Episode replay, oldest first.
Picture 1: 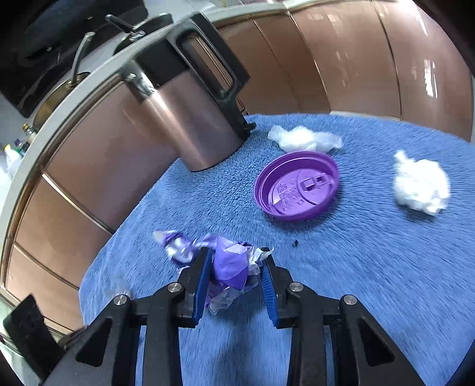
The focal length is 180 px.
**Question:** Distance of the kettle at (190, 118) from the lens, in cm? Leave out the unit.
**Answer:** 25.9

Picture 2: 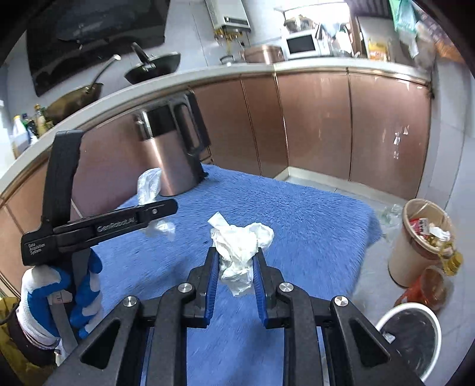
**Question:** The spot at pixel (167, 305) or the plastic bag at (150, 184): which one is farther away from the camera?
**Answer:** plastic bag at (150, 184)

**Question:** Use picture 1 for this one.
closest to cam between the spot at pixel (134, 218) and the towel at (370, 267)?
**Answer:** towel at (370, 267)

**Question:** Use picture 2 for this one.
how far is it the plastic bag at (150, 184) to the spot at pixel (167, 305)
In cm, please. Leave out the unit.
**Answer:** 18.3

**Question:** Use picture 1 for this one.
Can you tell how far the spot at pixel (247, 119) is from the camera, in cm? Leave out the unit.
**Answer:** 37.4

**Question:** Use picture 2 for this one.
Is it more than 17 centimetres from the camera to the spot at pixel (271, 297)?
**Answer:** No

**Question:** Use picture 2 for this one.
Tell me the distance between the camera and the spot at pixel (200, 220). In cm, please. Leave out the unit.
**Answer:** 35.2

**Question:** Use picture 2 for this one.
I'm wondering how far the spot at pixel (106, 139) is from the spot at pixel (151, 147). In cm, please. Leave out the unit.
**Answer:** 23.3

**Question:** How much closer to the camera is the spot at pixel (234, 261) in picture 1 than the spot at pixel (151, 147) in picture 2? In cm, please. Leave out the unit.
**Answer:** 29.0

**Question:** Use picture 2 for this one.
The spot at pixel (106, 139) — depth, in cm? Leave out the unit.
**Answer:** 46.0

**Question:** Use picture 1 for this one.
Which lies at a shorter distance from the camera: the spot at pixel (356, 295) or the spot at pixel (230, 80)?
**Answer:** spot at pixel (356, 295)

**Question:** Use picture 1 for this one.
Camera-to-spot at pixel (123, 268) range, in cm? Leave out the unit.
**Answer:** 26.6

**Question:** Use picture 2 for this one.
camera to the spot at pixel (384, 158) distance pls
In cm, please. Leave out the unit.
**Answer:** 69.6

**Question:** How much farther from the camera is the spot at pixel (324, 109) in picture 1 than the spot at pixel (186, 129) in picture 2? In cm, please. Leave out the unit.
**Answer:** 43.2

